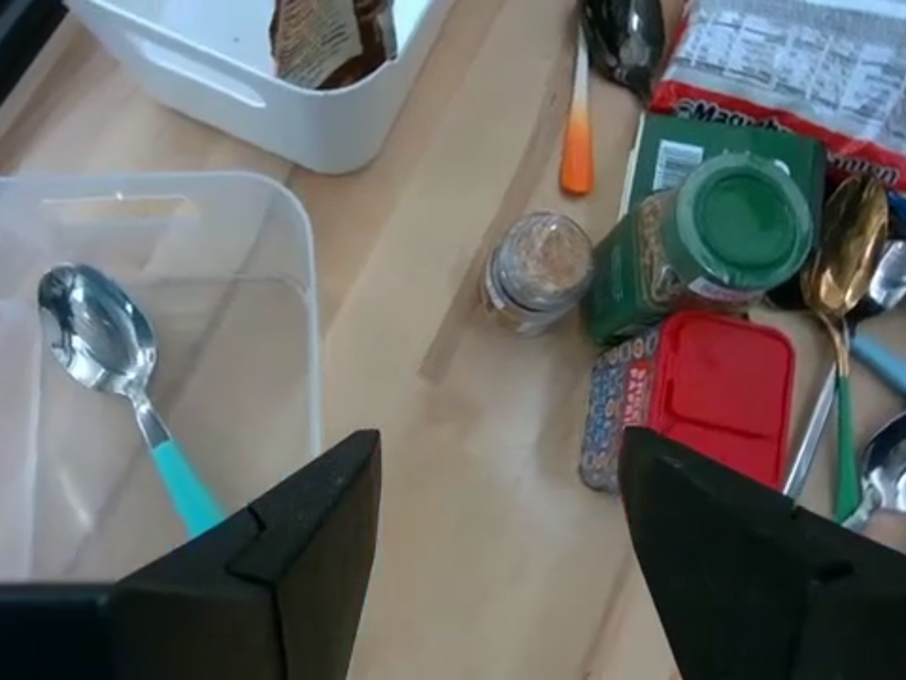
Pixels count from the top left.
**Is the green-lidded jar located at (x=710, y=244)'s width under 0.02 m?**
no

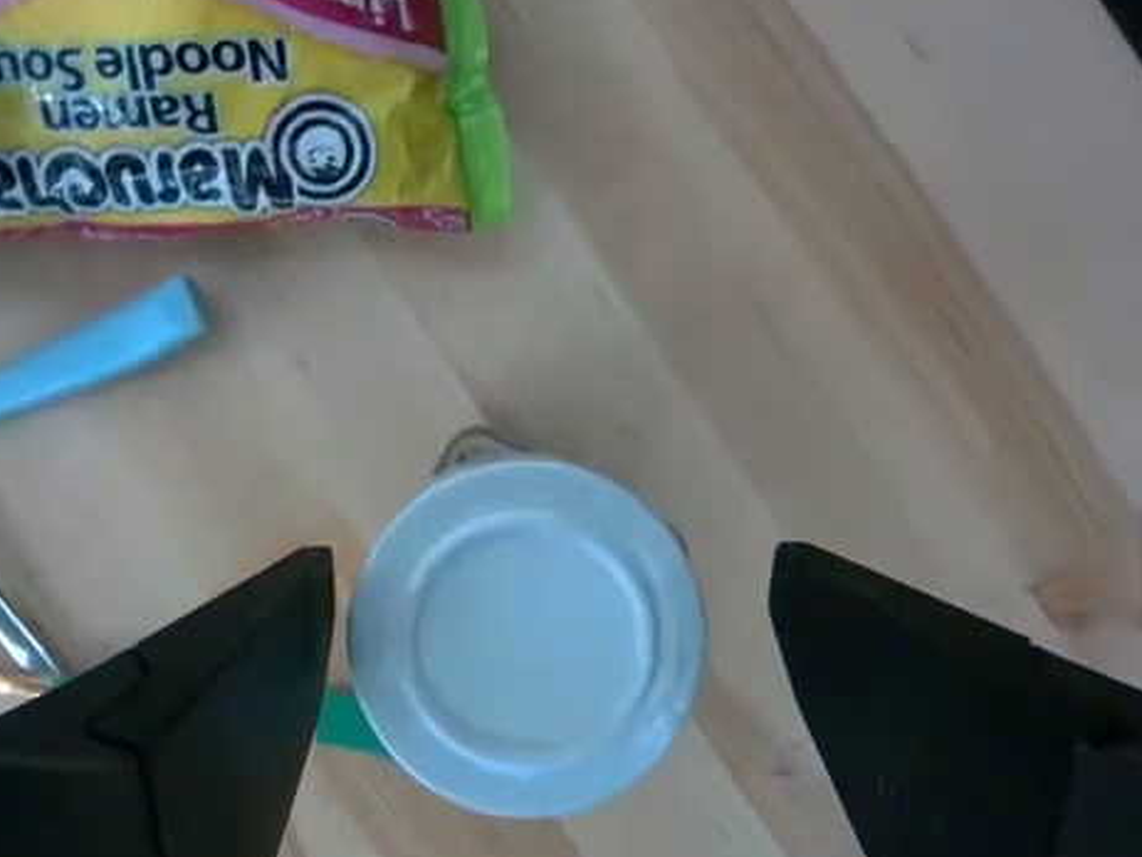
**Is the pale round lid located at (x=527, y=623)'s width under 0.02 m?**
no

